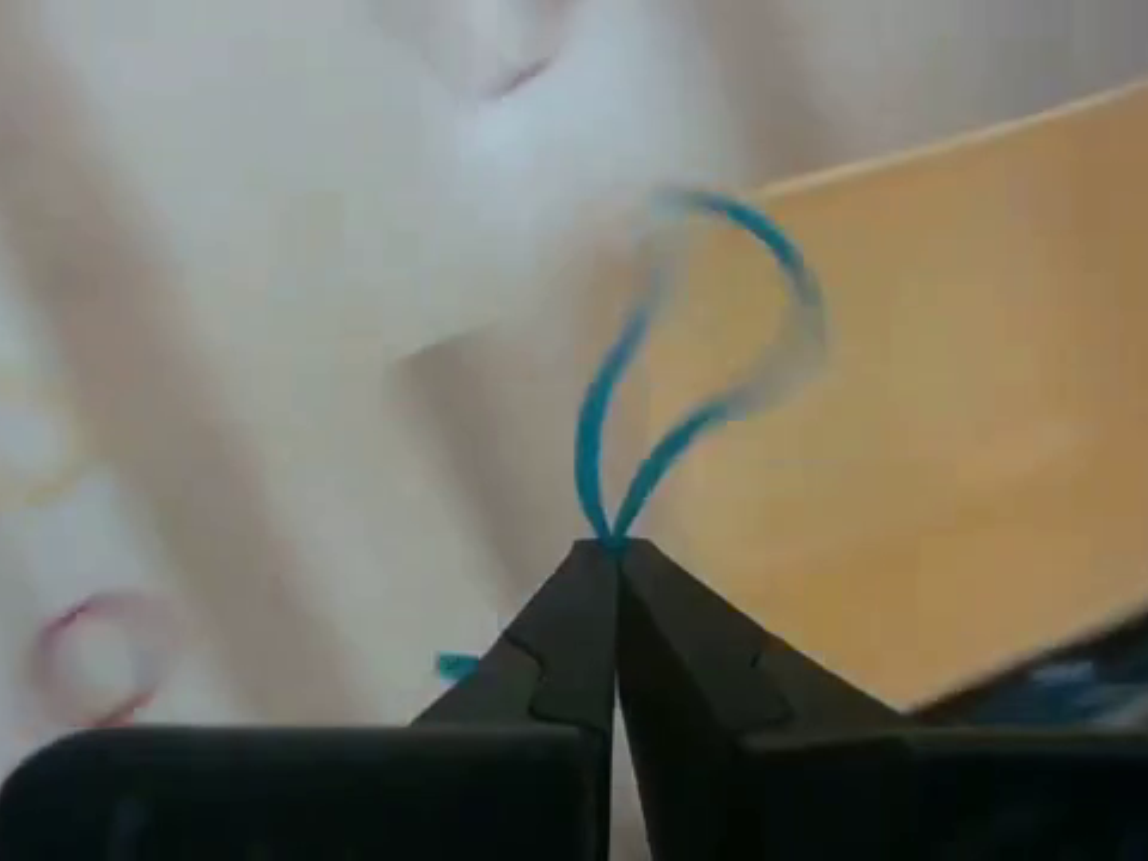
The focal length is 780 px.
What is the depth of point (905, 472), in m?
0.29
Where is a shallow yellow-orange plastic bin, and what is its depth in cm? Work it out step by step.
Pixel: (1027, 467)
Edges: (937, 148), (1084, 633)
Size in pixels = √((1084 − 937)² + (633 − 148)²) = 507 px
Physical size ≈ 17.8 cm
Depth = focal length × physical size / size in pixels = 780 × 17.8 / 507 = 27.4 cm
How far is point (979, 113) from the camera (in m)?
0.29
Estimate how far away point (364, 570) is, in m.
0.25
